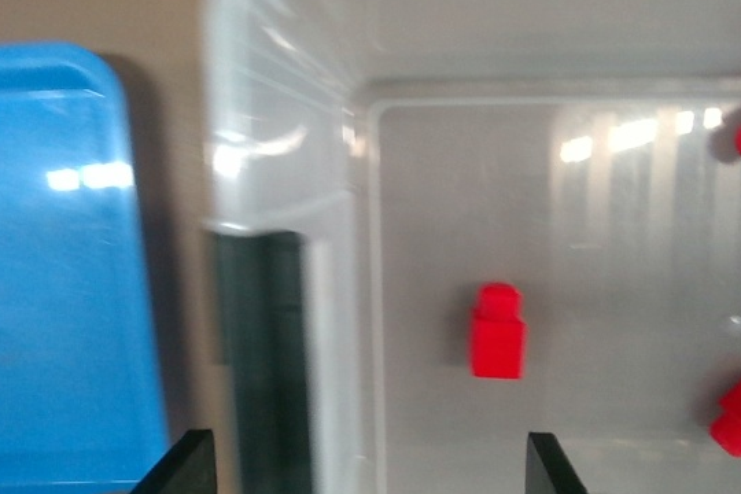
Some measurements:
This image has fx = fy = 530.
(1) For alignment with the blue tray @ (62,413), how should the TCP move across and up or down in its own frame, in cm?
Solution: Move 24.3 centimetres to the left and 6.9 centimetres down.
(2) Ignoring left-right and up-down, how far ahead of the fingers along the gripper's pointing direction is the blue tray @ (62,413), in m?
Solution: About 0.220 metres.
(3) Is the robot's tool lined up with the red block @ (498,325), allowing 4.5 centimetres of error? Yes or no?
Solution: no
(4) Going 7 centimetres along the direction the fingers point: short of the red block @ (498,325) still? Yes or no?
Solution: yes
